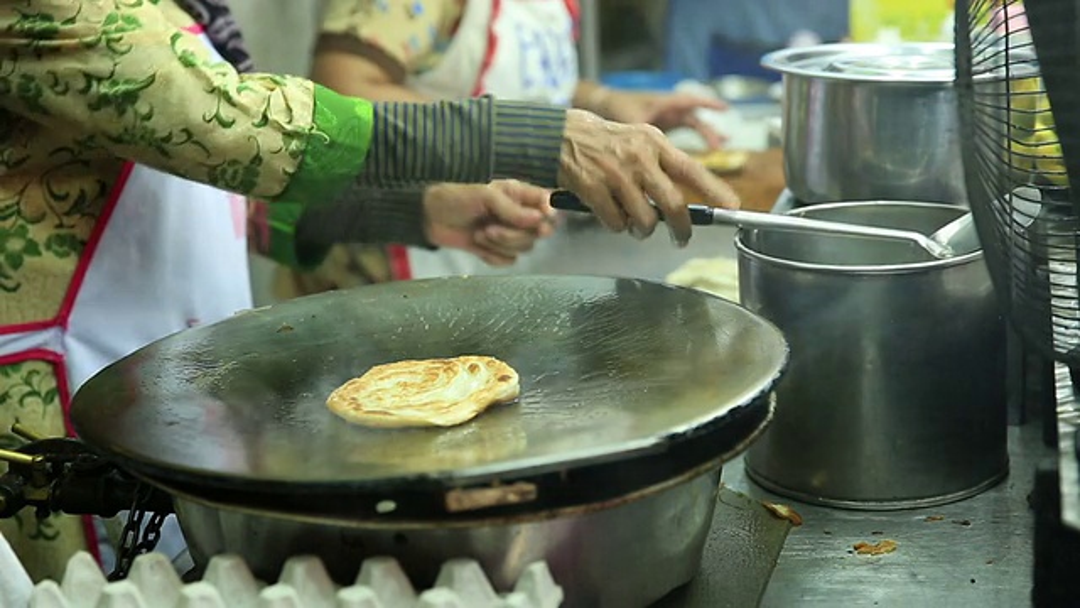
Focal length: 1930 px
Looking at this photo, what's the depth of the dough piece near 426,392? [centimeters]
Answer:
159.5 centimeters
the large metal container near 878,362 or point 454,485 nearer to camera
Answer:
point 454,485
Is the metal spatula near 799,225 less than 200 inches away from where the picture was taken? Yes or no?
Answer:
yes
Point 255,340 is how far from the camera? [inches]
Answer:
69.0 inches
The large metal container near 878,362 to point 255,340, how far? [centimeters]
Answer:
59.1 centimeters
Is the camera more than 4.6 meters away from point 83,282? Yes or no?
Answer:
no
